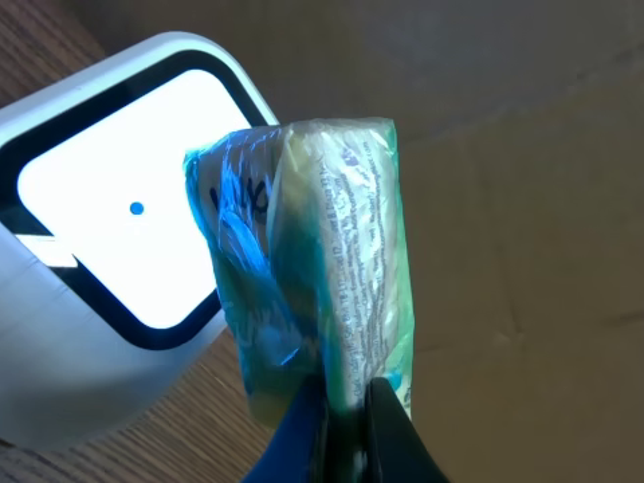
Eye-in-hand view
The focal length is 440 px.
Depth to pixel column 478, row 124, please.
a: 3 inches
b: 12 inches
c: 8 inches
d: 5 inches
c
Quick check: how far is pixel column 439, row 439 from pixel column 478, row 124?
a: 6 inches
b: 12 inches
b
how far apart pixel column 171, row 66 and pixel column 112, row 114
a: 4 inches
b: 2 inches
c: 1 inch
c
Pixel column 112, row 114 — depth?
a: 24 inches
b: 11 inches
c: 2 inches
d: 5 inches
d
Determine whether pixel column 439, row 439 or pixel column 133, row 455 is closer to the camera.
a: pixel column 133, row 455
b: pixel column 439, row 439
a
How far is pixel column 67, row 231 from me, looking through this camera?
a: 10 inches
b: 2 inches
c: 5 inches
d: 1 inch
c
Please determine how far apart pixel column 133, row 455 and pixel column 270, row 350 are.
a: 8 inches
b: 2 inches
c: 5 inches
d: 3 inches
c
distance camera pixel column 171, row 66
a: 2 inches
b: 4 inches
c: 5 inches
c
